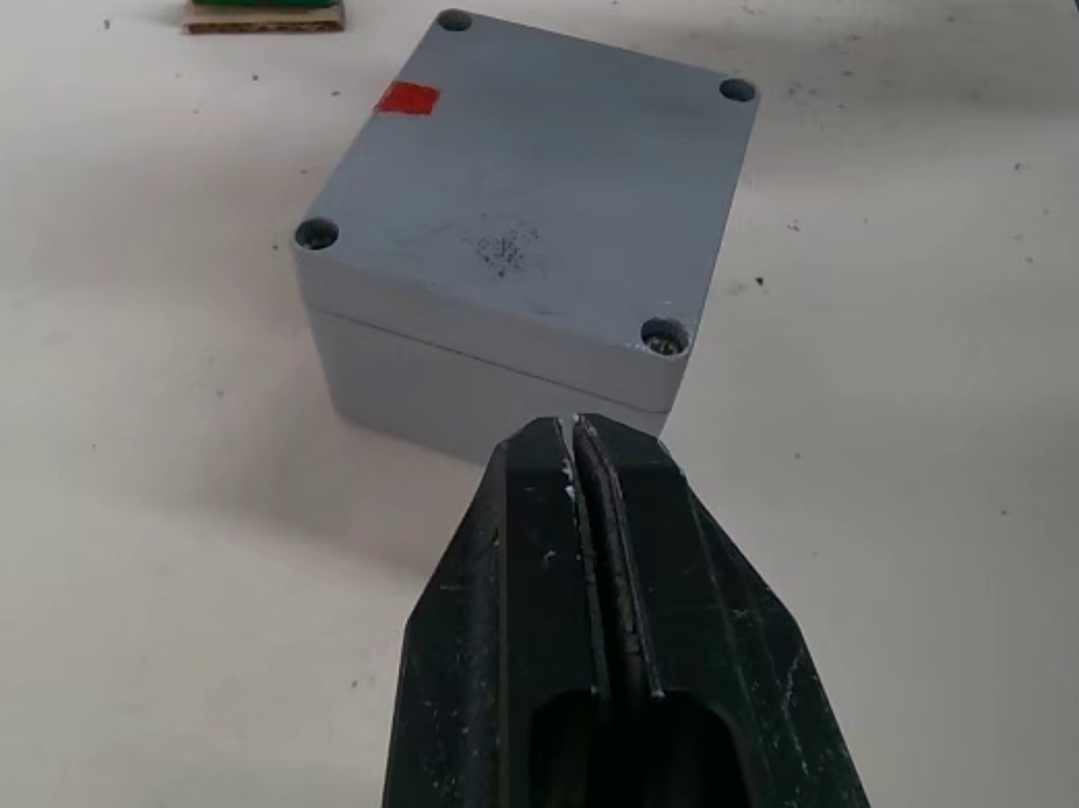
Input: the depth at the lid located at (530, 201)? Reply in plain English.
Output: It's 0.145 meters away.
Input: Let me know whether the lid located at (530, 201) exceeds 0.034 meters in width. Write 1 for yes and 0 for no.
Output: 1
